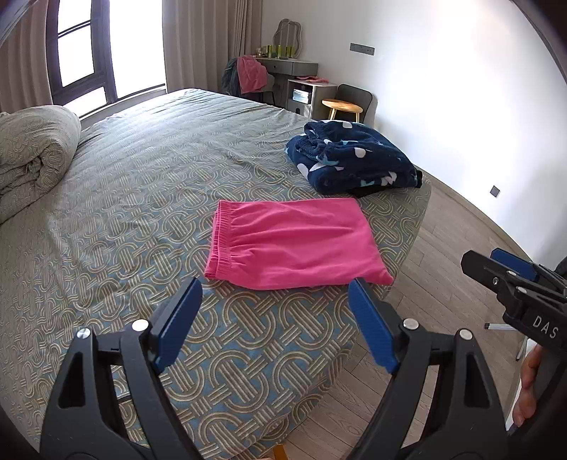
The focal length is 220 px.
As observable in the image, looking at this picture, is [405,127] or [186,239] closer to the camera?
[186,239]

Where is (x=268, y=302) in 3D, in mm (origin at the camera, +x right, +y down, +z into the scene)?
(-8, 111, 301)

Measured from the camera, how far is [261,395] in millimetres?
207

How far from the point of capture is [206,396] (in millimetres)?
198

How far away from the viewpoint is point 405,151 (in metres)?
1.79

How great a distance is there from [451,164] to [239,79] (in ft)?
7.46

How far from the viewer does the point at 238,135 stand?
692 millimetres

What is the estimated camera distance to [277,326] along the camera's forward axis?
274mm

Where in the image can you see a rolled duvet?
[32, 155]

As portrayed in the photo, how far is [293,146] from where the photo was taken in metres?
0.54

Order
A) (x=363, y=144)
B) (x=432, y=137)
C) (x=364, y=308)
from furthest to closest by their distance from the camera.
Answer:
(x=432, y=137) > (x=363, y=144) > (x=364, y=308)

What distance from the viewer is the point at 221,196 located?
0.46 m

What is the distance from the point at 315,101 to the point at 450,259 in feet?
5.89

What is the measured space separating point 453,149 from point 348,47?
1442mm

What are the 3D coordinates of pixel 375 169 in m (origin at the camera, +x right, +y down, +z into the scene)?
(0.222, -0.122, 0.435)

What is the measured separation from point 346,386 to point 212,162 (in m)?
0.91

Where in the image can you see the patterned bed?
(141, 198)

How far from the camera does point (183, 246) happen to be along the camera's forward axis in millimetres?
371

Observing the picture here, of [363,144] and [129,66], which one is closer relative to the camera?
[363,144]
